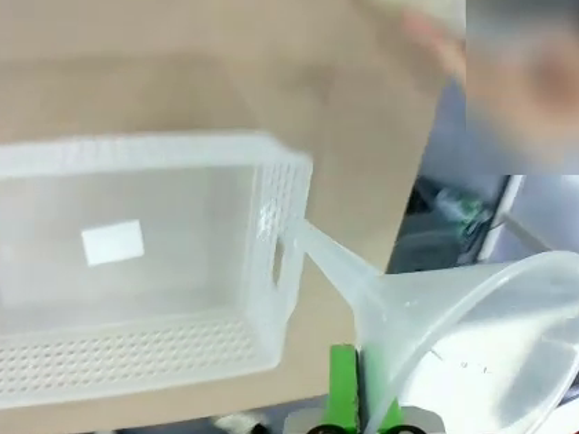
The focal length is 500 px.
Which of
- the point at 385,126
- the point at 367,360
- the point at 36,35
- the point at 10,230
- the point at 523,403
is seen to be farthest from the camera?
the point at 385,126

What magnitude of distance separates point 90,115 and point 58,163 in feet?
0.233

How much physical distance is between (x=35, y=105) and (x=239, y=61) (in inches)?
6.31

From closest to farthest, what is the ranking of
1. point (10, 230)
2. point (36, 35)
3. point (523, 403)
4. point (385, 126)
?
point (523, 403)
point (36, 35)
point (10, 230)
point (385, 126)

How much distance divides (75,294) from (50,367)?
71mm

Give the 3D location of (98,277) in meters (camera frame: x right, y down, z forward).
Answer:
(-0.172, 0.052, 0.425)

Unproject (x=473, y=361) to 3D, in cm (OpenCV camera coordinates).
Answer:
(6.1, 4.8, 15.3)

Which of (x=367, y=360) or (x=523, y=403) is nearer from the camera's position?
(x=367, y=360)

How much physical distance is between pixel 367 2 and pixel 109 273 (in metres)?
0.322

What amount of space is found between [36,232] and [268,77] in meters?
0.229

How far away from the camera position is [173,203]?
1.372 feet

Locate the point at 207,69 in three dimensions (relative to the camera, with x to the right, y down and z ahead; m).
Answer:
(-0.065, -0.114, 0.372)

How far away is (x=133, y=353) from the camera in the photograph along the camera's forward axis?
435mm

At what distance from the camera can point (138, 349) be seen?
442 millimetres

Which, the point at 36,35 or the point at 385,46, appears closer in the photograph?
the point at 36,35

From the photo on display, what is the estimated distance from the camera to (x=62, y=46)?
322 mm

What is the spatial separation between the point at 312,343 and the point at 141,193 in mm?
282

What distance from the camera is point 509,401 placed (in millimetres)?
152

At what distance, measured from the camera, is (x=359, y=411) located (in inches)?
4.56

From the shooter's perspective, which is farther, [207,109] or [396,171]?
[396,171]

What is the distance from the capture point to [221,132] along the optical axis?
40.3 cm

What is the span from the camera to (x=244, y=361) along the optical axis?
0.450 m

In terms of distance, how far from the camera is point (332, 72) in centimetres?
41.0
